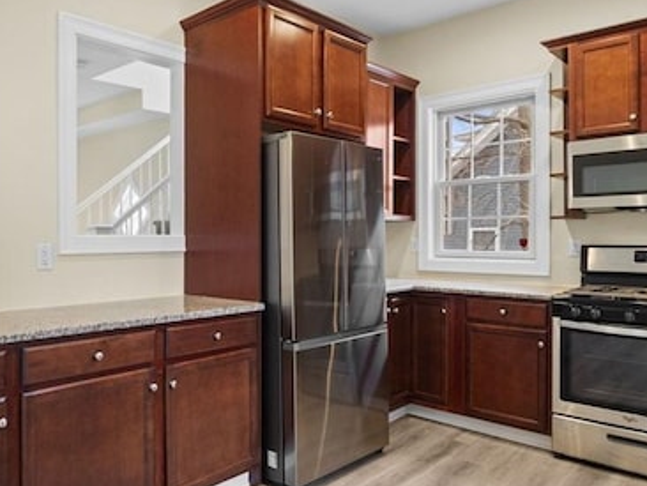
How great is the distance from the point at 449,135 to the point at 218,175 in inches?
93.2

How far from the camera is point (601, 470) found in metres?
3.39

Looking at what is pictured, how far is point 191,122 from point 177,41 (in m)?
0.48

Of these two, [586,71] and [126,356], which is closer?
[126,356]

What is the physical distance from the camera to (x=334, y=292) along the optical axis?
305 centimetres

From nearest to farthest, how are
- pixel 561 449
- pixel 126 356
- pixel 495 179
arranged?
pixel 126 356, pixel 561 449, pixel 495 179

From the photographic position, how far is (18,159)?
256 centimetres

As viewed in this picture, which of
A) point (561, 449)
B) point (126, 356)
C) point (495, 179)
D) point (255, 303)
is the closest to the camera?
point (126, 356)

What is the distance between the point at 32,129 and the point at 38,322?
3.26ft

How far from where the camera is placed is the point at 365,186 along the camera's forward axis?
328cm

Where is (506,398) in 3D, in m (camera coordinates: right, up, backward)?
(1.11, -0.96, -3.79)

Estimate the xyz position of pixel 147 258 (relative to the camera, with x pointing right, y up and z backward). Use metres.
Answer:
(-0.96, -0.09, -3.10)

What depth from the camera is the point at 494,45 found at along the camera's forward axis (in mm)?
4459

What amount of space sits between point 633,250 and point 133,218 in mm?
3934

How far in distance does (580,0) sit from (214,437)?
3603 millimetres

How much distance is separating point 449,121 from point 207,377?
10.1 feet

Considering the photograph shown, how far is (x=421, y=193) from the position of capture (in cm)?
480

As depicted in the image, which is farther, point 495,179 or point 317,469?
point 495,179

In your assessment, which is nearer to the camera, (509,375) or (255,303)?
(255,303)

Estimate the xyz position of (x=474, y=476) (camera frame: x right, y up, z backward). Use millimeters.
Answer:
(788, -1242, -3230)

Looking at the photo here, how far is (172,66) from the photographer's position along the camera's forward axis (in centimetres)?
328

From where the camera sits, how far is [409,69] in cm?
488

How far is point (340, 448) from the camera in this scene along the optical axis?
3093 mm
